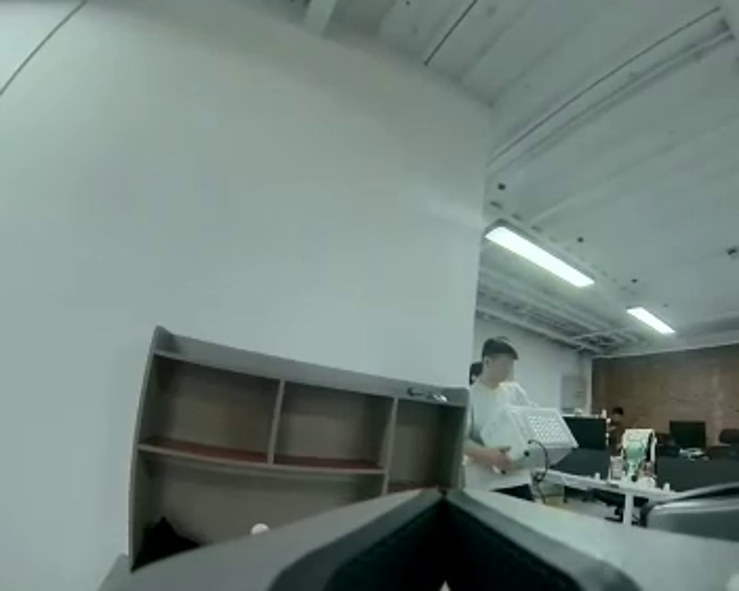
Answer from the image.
which farther point x=278, y=242 vs point x=533, y=200: Point x=533, y=200.
depth at point x=554, y=242: 2.58 m.
deeper object, point x=666, y=234 vs point x=358, y=419: Point x=666, y=234.
camera depth of point x=220, y=135: 0.97 m.
point x=455, y=64 camera depth: 1.42 m.
